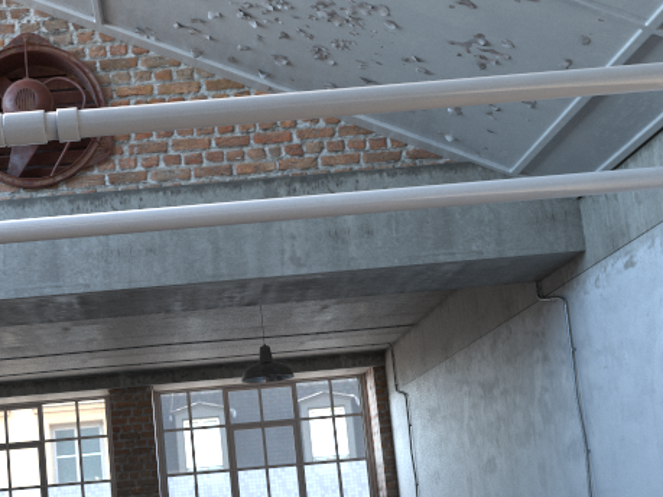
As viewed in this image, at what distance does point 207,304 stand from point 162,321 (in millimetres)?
3593

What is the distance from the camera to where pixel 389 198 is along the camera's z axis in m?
5.26

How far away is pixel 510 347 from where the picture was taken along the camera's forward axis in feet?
35.0

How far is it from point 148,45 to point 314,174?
1.43 m

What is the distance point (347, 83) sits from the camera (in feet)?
26.9

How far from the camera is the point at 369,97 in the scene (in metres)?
3.98

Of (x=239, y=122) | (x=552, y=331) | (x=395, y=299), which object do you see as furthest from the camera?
(x=395, y=299)

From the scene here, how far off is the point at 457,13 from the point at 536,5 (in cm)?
50

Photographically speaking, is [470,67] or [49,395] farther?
[49,395]

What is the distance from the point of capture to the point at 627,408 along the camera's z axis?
320 inches

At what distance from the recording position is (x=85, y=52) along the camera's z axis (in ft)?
28.5

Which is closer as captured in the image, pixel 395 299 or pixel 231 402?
pixel 395 299

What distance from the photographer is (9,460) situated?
16.7 meters

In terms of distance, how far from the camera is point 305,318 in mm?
13438

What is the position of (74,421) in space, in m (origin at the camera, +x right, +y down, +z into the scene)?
(-3.46, 2.33, 16.98)

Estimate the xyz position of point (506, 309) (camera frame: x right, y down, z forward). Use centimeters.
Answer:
(142, 51, 1072)

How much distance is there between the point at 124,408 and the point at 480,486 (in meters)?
5.86

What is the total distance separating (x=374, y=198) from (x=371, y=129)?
11.6ft

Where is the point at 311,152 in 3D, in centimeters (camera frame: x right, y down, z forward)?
(-14, -65, 872)

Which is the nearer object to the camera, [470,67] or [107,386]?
[470,67]

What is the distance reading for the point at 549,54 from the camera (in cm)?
689

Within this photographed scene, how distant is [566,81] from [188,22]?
14.6ft

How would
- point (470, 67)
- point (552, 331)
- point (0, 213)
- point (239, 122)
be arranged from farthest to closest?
1. point (552, 331)
2. point (0, 213)
3. point (470, 67)
4. point (239, 122)
